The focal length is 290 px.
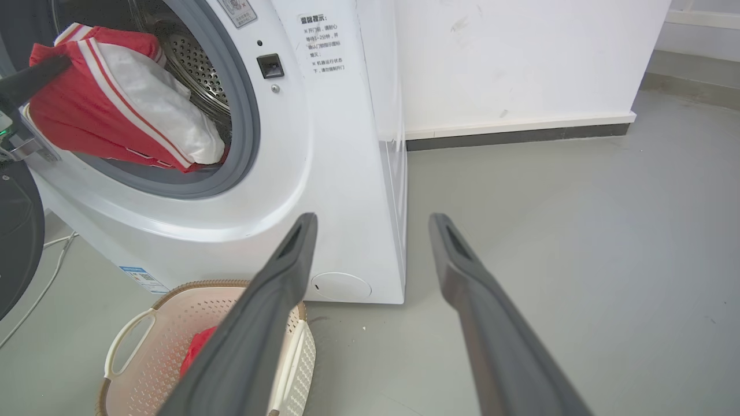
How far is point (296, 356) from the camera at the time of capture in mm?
393

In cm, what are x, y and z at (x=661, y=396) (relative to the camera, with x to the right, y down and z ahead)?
(44.2, 29.0, 39.2)

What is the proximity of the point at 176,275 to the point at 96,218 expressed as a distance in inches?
7.02

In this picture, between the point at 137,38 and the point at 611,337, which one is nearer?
the point at 137,38

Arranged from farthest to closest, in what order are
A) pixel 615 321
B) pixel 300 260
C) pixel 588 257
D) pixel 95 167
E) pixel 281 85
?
pixel 588 257 → pixel 615 321 → pixel 95 167 → pixel 281 85 → pixel 300 260

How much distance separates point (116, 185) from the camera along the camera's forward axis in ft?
1.448

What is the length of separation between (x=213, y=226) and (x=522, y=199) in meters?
0.712

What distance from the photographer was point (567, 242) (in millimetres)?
619

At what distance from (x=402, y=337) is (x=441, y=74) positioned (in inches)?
27.43

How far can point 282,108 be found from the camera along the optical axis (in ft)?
1.033

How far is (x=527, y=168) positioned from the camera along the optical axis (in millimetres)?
821

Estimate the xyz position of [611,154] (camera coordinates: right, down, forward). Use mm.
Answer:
(701, -140, 794)

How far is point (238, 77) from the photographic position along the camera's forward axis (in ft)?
0.967

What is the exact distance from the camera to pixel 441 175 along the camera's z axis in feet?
2.843

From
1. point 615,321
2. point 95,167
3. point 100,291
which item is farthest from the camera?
point 100,291

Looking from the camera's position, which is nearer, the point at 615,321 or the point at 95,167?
the point at 95,167

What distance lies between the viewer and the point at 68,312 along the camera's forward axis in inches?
28.18

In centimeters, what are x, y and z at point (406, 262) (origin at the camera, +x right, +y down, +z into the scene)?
(8.1, 12.5, 60.2)

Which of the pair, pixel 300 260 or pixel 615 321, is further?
pixel 615 321

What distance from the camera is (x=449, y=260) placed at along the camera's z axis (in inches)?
3.52

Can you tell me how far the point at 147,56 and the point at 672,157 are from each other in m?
1.167

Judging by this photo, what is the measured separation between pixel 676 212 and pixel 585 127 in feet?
1.121

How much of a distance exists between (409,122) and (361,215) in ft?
2.032
